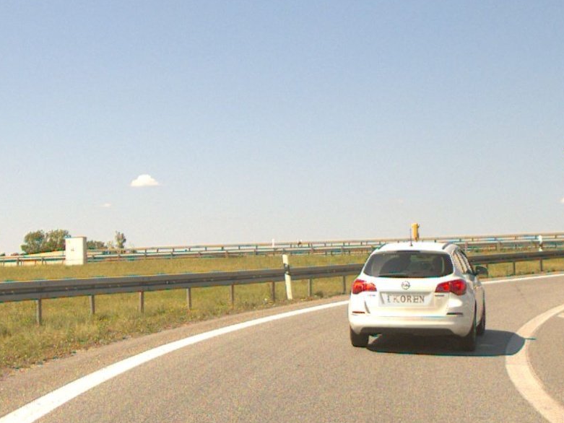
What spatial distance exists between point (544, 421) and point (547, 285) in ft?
82.8

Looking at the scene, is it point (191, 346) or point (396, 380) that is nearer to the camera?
point (396, 380)

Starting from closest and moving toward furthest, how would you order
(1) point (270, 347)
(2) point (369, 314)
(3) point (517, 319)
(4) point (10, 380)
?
(4) point (10, 380)
(2) point (369, 314)
(1) point (270, 347)
(3) point (517, 319)

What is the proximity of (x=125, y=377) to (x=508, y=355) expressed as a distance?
5.81m

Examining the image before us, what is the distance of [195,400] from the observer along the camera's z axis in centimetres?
1139

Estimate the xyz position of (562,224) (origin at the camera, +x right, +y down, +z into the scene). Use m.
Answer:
(8.47, 0.40, 36.25)

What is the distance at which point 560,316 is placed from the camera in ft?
78.3

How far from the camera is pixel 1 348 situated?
50.5 feet

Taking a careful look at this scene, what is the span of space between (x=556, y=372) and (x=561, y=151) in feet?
74.6

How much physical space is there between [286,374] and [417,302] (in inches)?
109

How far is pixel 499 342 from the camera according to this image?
18388 mm

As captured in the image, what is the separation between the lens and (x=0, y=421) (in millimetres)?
9737

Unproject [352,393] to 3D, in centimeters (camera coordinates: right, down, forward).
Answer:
(74, 182, 1236)

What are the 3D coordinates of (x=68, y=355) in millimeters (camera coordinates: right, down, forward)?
(-2785, 1793, 15046)

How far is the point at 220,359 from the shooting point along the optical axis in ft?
50.0

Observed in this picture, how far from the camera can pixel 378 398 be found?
39.6 feet

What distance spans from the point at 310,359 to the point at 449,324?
6.16ft

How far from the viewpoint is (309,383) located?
13.0m

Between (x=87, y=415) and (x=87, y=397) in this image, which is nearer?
(x=87, y=415)

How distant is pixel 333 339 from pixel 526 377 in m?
4.62

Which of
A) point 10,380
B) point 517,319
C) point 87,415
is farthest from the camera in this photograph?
point 517,319

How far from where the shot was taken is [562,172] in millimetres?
36277

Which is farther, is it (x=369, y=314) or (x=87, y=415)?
(x=369, y=314)
